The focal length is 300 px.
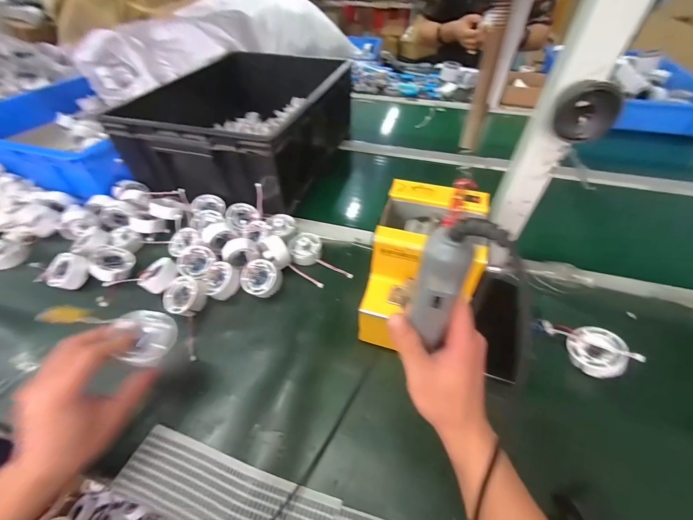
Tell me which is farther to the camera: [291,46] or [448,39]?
[448,39]

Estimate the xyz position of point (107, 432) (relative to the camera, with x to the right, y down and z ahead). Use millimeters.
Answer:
(-228, 163, 285)

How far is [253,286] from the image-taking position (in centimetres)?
45.0

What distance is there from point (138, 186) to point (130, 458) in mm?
485

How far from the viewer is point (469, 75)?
102.9cm

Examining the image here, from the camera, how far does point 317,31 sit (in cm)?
99.9

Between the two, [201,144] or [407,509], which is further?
[201,144]

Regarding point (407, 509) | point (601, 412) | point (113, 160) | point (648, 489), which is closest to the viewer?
point (407, 509)

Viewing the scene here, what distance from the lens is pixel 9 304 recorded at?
536 mm

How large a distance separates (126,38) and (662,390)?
131.1 cm

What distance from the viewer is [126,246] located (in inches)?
20.74

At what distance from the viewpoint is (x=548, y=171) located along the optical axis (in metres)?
0.36

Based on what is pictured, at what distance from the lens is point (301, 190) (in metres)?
0.63

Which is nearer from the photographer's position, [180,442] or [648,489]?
[180,442]

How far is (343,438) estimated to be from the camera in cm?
33.3

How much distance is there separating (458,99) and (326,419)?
3.464ft

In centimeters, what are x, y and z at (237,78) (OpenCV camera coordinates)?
(-28.7, -47.5, 78.6)

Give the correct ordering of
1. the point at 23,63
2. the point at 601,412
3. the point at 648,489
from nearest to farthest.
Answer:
the point at 648,489 → the point at 601,412 → the point at 23,63

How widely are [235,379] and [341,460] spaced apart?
168 millimetres

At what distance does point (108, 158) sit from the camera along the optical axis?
1.799 feet

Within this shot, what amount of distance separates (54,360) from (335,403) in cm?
28.0

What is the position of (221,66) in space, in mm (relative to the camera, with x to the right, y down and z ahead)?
(-309, -476, 740)

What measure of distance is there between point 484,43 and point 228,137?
45.58 inches
